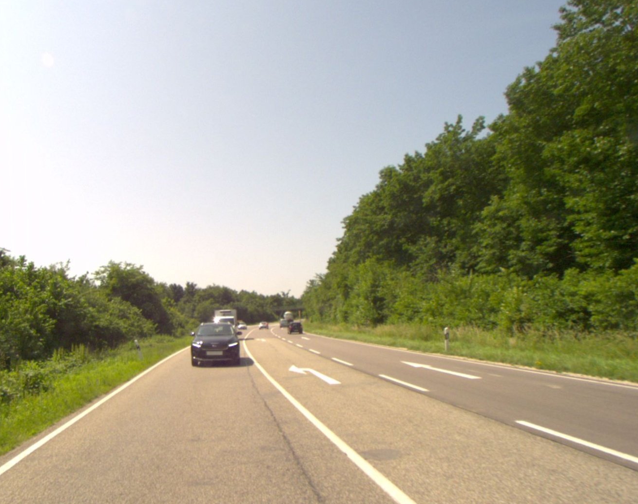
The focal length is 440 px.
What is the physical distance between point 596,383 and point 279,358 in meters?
11.3

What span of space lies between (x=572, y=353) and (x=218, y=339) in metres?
11.8

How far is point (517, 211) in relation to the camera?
131 feet

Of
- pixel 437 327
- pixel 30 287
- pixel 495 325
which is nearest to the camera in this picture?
pixel 30 287

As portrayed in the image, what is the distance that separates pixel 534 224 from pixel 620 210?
4.67m

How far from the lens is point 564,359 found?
1482cm

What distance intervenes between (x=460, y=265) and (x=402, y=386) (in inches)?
1447

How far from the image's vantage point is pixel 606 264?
31.6 metres

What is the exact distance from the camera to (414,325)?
31.6m

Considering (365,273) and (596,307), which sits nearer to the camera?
(596,307)

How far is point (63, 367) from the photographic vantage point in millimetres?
14802

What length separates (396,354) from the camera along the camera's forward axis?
833 inches

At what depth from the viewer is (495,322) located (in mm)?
25392

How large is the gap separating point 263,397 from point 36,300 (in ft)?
49.6

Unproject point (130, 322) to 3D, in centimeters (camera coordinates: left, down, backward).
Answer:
(1715, 622, -3744)

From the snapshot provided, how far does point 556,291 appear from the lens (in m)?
21.9

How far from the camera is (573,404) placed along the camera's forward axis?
9.28 m

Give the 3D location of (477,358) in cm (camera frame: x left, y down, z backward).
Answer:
(-554, 400, -1776)

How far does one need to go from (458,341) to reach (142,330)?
26.0m

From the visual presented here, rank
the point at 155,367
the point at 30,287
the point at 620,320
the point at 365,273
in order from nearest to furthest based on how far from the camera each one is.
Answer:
1. the point at 155,367
2. the point at 620,320
3. the point at 30,287
4. the point at 365,273

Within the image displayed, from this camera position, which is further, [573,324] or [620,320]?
[573,324]

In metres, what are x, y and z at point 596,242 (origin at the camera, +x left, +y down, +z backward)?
(-17.10, -0.12, -34.60)

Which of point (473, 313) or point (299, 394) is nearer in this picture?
point (299, 394)
